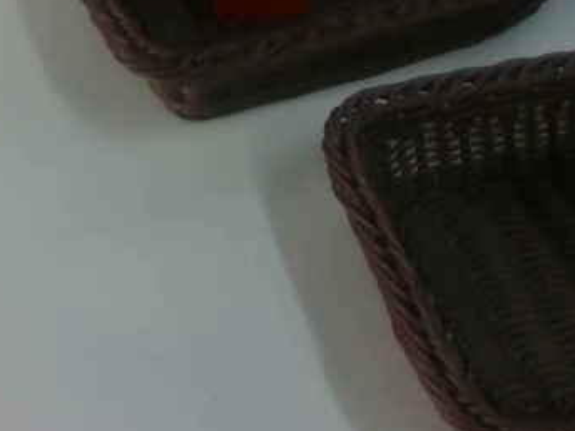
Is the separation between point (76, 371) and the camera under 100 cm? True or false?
true
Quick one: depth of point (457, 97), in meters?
0.50 m
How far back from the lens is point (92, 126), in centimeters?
55 cm
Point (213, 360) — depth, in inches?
19 in
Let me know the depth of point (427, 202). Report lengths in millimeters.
520 mm
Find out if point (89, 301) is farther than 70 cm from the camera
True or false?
false
